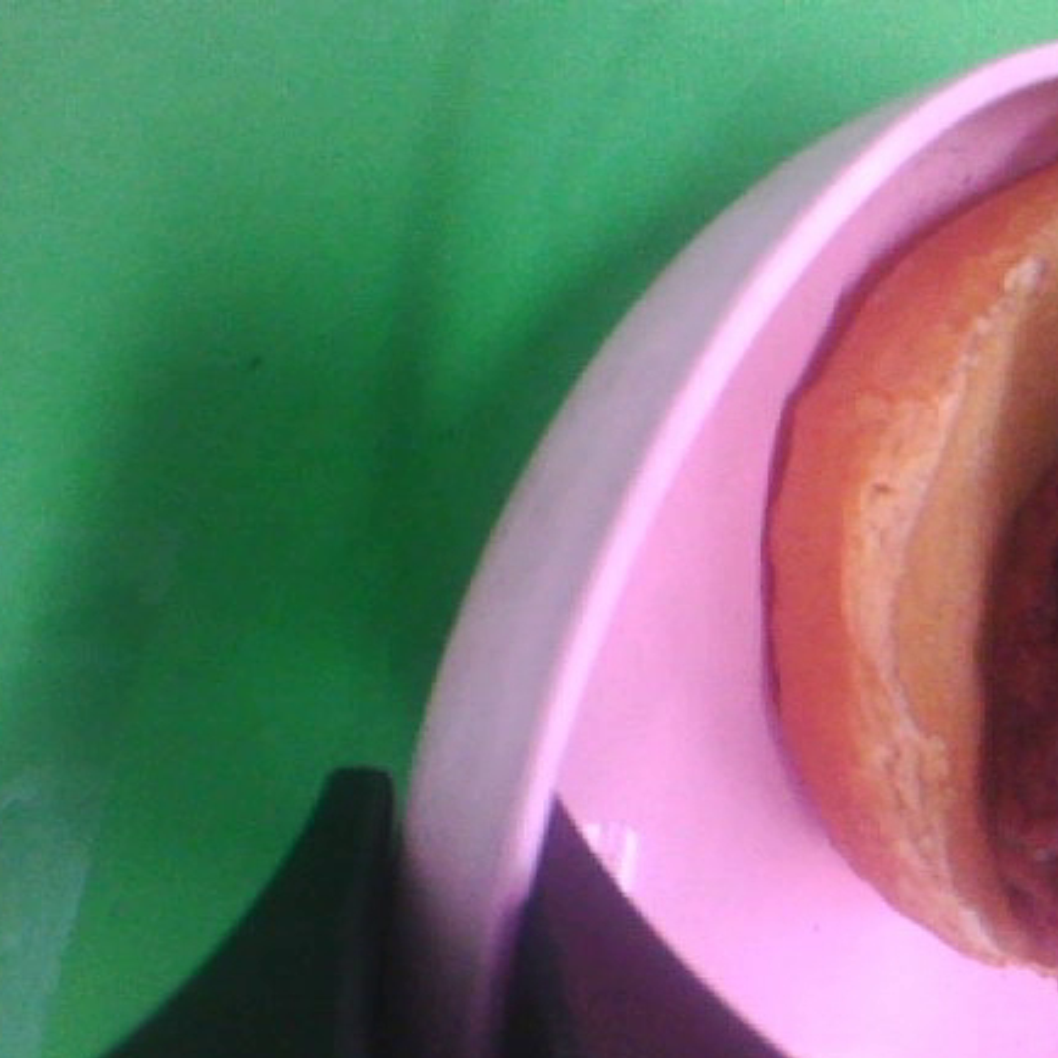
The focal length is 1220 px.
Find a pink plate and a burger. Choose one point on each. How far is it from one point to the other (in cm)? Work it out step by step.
Pink plate: at (678, 730), depth ≈ 14.1 cm
Burger: at (983, 613), depth ≈ 13.1 cm
Gap in the image plane ≈ 3.3 cm
Depth gap = 14.1 − 13.1 = 1.0 cm
Distance = √(gap in the image plane² + depth gap²) = √(3.3² + 1.0²) = 3.4 cm
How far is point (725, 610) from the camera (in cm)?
14.2
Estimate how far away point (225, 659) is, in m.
0.151
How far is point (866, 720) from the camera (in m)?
0.134
